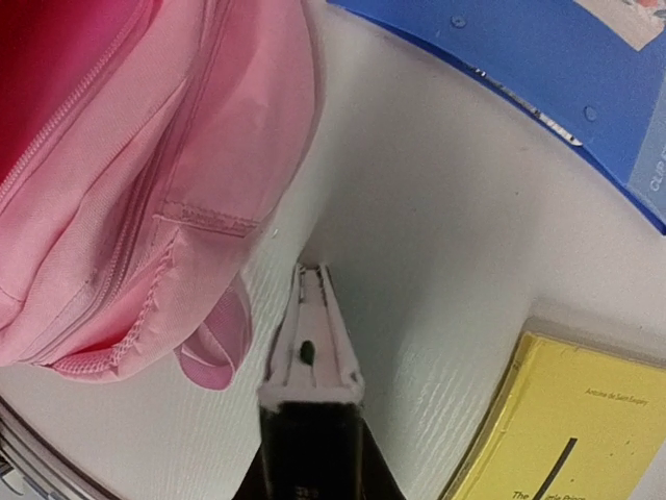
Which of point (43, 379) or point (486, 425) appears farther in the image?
point (43, 379)

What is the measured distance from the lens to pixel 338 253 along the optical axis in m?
0.187

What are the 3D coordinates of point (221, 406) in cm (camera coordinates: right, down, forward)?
(-6.7, 10.0, 20.9)

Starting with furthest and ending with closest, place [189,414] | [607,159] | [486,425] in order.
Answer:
1. [189,414]
2. [486,425]
3. [607,159]

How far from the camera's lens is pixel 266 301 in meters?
0.196

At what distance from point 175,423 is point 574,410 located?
0.257 m

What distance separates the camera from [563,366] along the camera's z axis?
15.7 cm

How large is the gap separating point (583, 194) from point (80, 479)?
46.7 cm

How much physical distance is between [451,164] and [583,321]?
0.386 ft

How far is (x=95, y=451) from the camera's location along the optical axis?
0.241 meters

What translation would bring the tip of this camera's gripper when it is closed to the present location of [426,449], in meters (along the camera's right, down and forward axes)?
(0.058, 0.068, 0.093)

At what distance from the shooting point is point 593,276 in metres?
0.162

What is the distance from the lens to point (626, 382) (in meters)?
0.149

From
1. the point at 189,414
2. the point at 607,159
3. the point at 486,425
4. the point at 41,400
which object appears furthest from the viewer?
the point at 41,400

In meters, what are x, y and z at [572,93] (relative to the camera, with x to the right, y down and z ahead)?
(0.133, -0.085, 0.149)

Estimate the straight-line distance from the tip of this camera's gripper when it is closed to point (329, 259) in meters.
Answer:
0.105

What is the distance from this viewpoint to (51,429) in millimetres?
252

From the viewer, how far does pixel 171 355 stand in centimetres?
21.2

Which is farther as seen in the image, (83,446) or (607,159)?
(83,446)

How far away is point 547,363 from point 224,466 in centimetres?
21.6

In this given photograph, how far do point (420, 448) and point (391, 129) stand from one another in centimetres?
18.2

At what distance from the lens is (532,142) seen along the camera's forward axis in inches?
6.44

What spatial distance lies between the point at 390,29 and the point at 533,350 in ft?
0.620

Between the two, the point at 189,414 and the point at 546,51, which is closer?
the point at 546,51

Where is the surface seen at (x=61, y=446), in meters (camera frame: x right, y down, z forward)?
(-0.261, 0.193, 0.251)

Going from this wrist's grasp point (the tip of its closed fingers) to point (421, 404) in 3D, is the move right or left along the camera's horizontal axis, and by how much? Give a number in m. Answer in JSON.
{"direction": "right", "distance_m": 0.052}

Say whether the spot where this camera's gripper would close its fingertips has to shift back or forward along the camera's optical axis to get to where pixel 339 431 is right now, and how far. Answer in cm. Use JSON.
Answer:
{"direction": "back", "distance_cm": 4.7}
